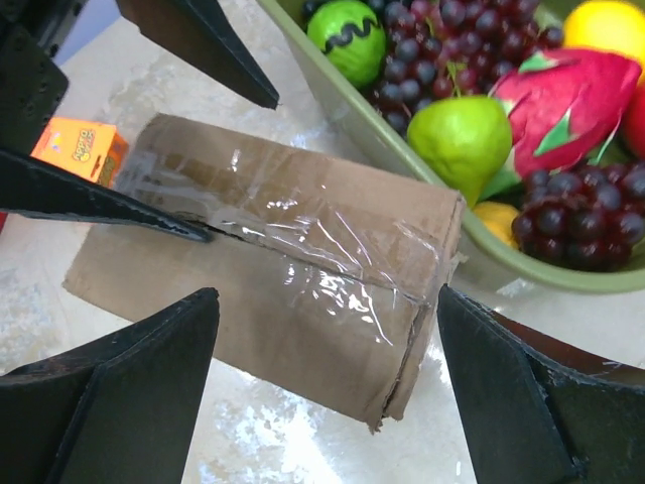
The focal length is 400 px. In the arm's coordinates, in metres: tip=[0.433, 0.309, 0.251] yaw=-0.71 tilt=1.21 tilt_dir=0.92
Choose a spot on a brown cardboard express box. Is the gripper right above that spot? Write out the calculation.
Brown cardboard express box: at (328, 267)
Where the gripper would land: (333, 302)
Gap right in the picture ~ -0.002 m
Gap up in the picture ~ 0.015 m
Picture right, in the arm's axes = (cos(yaw), sin(yaw)) = (cos(-0.71), sin(-0.71)) = (0.758, -0.652)
Picture up, in the arm's axes = (-sin(yaw), cos(yaw)) = (0.652, 0.758)
Move = gap right * picture right + gap up * picture up = -0.002 * (0.758, -0.652) + 0.015 * (0.652, 0.758) = (0.008, 0.013) m
New position = tip + move = (0.433, 0.309) + (0.008, 0.013) = (0.441, 0.322) m
Length of the move = sqrt(0.008**2 + 0.013**2) = 0.015 m
Lined up (within 0.02 m)? 0.015 < 0.02, so yes
